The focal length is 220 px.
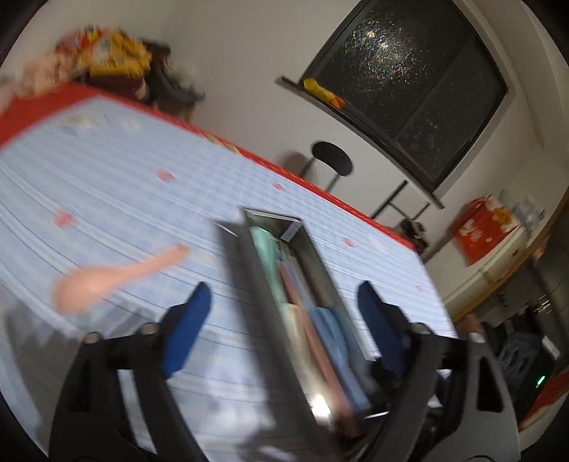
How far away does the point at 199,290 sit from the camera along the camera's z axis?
101 mm

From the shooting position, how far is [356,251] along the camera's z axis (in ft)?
1.41

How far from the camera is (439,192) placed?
149.6cm

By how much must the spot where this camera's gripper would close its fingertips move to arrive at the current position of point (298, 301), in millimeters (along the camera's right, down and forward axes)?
(15, 46, 103)

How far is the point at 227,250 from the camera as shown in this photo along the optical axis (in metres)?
0.25

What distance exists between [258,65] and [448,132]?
144.7cm

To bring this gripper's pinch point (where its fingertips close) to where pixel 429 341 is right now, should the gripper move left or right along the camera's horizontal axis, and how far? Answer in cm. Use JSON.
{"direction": "right", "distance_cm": 5.6}

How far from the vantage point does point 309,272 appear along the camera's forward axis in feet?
0.92

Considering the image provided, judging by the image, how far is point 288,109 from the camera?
3.477 feet

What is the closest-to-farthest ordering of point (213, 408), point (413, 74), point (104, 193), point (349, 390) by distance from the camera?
point (213, 408) → point (349, 390) → point (104, 193) → point (413, 74)

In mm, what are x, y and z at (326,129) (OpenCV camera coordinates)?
(239, -560, 1137)

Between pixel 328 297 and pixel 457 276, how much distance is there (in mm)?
1795

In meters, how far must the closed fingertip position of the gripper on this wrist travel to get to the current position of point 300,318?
0.11

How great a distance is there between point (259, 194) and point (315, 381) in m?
0.30

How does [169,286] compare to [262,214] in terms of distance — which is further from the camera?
[262,214]

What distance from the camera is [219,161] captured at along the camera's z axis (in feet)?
1.27

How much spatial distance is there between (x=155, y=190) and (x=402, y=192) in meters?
1.57

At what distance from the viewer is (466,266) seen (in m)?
1.31

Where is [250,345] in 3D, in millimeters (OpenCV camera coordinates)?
(-32, 110, 182)

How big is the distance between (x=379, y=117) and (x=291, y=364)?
4.792ft

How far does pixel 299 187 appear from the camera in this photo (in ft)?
1.64

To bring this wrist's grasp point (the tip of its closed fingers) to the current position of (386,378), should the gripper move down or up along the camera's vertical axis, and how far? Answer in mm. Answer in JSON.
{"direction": "down", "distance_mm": 61}

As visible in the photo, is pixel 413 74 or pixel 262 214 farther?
pixel 413 74

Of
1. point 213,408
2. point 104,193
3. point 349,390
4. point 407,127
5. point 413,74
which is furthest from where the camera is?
point 407,127

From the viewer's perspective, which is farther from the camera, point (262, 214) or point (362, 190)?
point (362, 190)

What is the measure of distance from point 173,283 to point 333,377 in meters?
0.18

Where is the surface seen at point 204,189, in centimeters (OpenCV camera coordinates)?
(-11.9, -5.7, 30.6)
